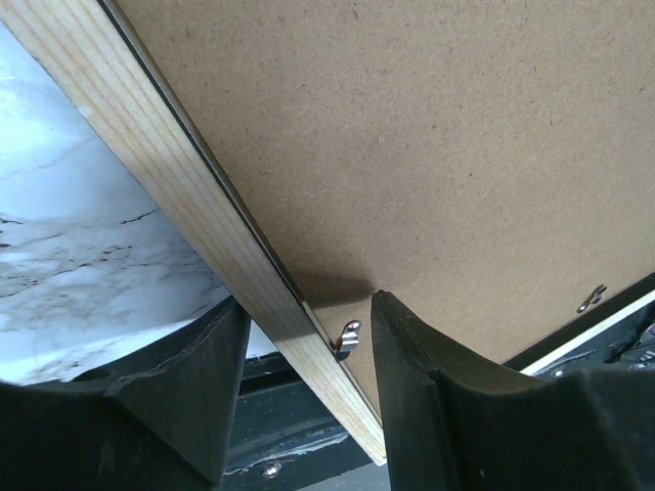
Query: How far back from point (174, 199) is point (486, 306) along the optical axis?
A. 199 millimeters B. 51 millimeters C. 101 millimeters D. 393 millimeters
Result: C.
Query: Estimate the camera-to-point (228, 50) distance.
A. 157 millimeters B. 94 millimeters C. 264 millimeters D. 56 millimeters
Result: B.
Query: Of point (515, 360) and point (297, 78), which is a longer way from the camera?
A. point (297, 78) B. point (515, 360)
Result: B.
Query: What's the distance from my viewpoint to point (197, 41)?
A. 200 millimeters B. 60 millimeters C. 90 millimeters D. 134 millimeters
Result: C.
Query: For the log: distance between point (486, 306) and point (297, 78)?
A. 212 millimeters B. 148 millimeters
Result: B.
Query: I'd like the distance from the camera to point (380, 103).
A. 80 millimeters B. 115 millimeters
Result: B.
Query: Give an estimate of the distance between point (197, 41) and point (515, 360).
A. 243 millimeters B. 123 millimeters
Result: A.
